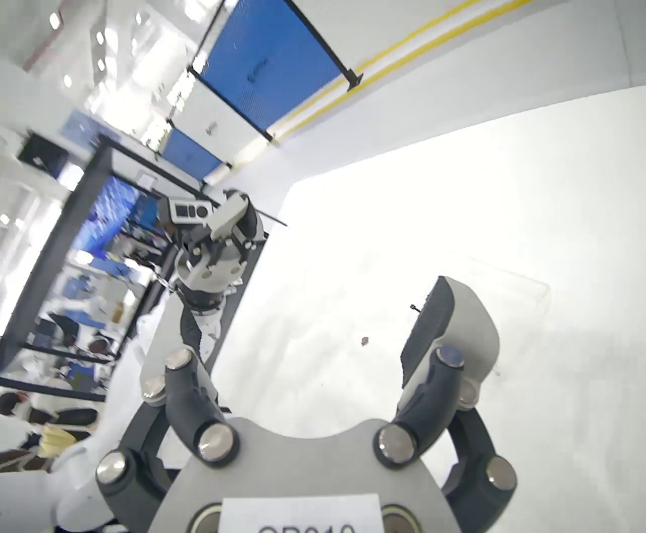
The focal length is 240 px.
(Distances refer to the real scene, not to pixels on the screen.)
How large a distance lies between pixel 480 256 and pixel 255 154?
3.17 meters

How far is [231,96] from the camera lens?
228.9cm

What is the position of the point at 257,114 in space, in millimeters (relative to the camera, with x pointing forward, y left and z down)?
(2416, 597, -1483)

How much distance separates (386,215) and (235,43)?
224.9 centimetres

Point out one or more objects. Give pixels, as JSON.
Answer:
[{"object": "zip tie", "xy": [276, 219]}]

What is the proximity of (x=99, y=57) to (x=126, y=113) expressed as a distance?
0.67m

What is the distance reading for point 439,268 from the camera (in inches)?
12.13

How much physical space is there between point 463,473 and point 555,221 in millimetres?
283

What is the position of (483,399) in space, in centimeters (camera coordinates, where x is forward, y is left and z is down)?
(22.4, -15.8, 13.0)

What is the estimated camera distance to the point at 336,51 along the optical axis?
1628 millimetres

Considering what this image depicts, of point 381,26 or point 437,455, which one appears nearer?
point 437,455

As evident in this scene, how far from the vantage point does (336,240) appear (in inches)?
18.65

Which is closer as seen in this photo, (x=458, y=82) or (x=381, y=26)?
(x=458, y=82)

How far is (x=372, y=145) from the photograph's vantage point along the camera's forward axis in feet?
4.62

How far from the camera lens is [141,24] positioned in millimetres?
2442

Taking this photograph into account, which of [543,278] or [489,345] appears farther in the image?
[543,278]

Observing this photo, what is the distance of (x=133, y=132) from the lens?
129.55 inches

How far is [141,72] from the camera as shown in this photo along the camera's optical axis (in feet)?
9.22
